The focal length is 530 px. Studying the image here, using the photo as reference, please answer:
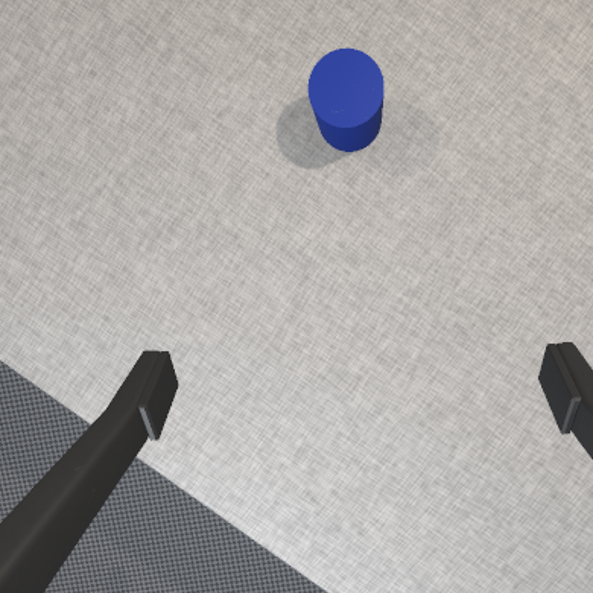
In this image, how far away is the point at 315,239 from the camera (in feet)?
1.345

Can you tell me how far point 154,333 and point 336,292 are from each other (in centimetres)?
14.7

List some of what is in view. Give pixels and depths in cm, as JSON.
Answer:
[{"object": "cylinder", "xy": [347, 99], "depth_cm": 33.8}]

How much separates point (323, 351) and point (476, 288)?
0.127m

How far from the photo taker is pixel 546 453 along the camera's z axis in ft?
1.285

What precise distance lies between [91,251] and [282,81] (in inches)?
7.67

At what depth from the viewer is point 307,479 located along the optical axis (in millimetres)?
418

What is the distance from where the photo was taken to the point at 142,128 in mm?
425

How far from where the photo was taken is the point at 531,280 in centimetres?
38.9

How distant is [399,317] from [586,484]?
196 mm

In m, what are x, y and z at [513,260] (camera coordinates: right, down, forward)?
(0.162, -0.027, 0.390)

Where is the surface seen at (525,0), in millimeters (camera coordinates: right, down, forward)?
(164, -210, 383)

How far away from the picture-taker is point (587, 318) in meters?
0.384

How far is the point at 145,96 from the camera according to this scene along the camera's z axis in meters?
0.423

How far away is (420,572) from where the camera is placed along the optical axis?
409 mm
